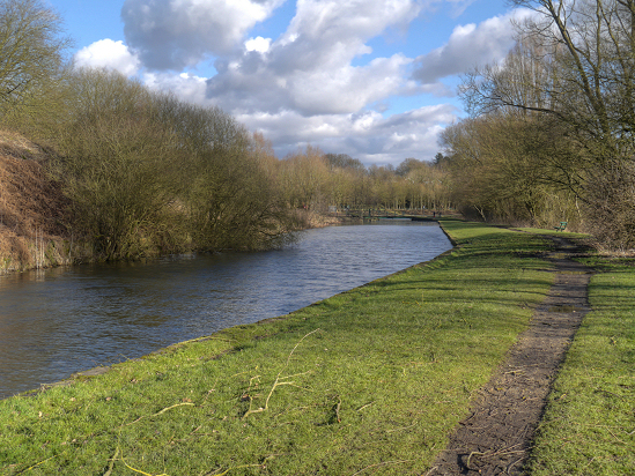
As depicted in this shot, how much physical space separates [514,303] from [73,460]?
9.20 m

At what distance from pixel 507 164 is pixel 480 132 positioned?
14781 mm

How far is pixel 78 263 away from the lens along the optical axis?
24.1m

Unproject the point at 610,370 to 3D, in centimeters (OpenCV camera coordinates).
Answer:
(366, 166, 595)

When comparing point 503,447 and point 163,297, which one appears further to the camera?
point 163,297

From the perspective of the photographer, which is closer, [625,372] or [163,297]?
[625,372]

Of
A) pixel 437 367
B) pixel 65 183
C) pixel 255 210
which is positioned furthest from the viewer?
pixel 255 210

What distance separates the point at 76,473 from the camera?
13.3 feet

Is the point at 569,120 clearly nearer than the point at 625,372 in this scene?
No

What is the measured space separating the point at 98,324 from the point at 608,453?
1160 centimetres

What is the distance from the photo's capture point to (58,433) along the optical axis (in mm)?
4900

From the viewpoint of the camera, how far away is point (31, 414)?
5469 mm

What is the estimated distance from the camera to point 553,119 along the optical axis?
2080cm

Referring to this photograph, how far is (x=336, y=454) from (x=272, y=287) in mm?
13961

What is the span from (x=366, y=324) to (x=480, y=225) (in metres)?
42.0

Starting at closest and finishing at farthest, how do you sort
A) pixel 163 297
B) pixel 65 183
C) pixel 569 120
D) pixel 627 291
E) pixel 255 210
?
pixel 627 291
pixel 163 297
pixel 569 120
pixel 65 183
pixel 255 210

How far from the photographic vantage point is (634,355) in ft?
21.3

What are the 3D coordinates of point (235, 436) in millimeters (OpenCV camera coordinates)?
(-772, 1869, 4586)

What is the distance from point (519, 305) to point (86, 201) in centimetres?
2061

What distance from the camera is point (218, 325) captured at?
1212cm

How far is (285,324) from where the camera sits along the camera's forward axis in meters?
10.6

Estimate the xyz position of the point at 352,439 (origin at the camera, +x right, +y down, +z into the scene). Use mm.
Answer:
(320, 1847, 4431)

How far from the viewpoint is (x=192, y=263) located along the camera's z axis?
25215mm
